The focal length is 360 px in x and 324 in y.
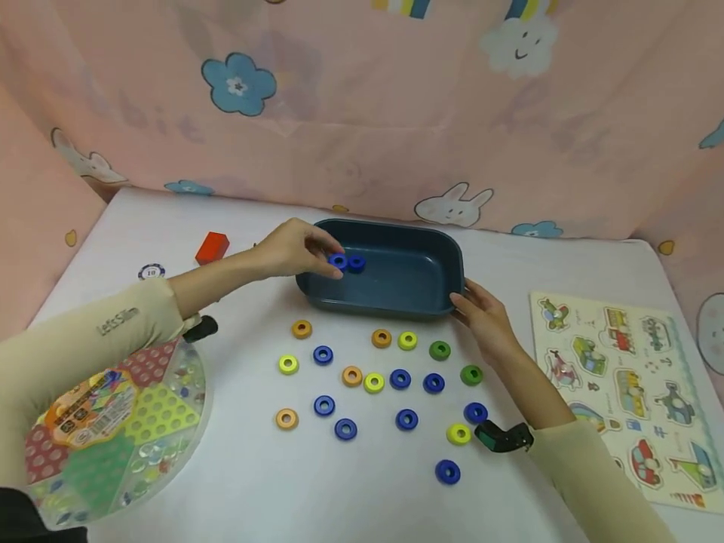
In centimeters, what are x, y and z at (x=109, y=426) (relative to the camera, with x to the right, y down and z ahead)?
(-31.0, 21.2, 42.1)

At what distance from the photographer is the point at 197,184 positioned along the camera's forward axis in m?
0.616

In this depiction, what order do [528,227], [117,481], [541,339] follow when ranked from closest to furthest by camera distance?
[117,481] < [541,339] < [528,227]

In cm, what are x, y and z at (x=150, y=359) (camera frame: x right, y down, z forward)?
(-29.2, 13.5, 47.5)

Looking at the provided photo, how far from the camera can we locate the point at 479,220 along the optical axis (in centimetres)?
64.4

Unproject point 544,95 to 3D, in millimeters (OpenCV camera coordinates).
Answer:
(222, -238, 448)

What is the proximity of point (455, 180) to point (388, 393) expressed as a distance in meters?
0.362

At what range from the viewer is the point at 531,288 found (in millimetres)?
612

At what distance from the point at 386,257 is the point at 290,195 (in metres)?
0.208

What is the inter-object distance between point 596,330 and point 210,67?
26.49 inches

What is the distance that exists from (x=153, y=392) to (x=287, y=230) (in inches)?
11.70

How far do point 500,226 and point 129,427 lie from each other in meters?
0.656

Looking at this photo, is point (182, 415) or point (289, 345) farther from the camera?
point (289, 345)

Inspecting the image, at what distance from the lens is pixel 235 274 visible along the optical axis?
35.4 centimetres

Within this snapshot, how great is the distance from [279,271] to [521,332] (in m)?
0.397

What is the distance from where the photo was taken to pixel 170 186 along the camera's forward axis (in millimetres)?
618

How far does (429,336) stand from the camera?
0.546 m

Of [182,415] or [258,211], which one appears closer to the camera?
[182,415]

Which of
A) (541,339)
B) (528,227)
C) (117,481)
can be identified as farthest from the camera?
(528,227)

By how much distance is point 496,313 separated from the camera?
46.1cm

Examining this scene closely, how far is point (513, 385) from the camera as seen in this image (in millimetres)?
416

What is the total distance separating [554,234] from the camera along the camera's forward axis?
2.137 feet
